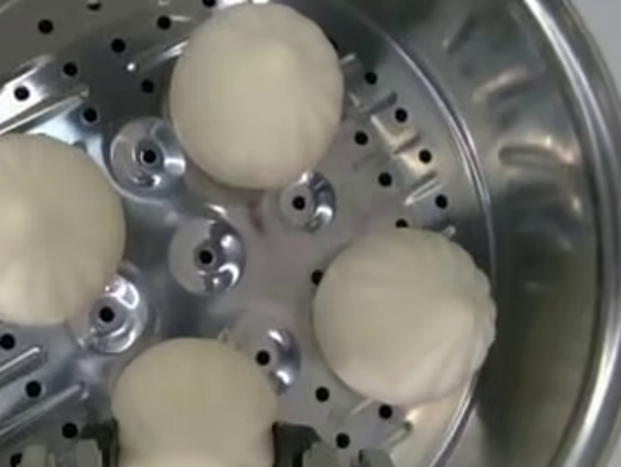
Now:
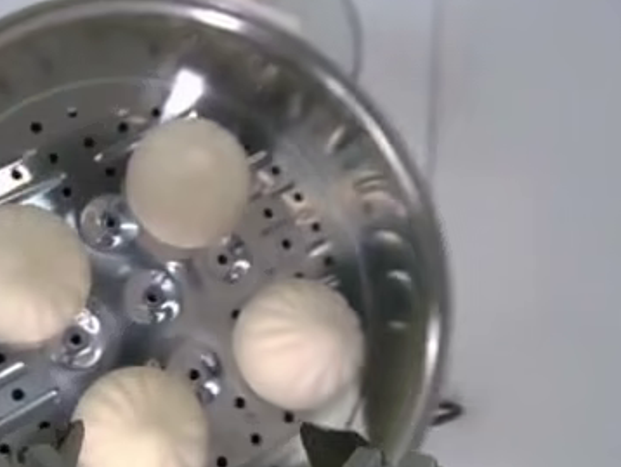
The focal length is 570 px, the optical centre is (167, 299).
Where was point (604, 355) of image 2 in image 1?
out of view
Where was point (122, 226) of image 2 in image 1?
[165, 161]
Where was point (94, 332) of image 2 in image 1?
[131, 306]
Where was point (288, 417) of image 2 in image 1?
[386, 412]
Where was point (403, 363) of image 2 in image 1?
[565, 353]
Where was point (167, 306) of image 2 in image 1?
[226, 269]
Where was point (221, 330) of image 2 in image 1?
[297, 299]
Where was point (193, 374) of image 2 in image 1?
[261, 357]
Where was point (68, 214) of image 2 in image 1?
[93, 146]
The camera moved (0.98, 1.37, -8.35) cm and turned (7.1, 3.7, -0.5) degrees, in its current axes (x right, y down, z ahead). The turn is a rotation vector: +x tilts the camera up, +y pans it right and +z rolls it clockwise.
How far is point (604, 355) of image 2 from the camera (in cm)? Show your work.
Same point in image 1: out of view, so can't triangulate
Estimated depth ≈ 56.2 cm
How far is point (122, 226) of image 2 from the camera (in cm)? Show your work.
Same point in image 1: (165, 161)
Lens distortion: small
With the camera's turn undone = (165, 161) rotated by (-7.1, -3.7, 0.5) degrees = (129, 234)
Shift in y = 234 − 226 = 8 px, too small to triangulate
Estimated depth ≈ 34.5 cm
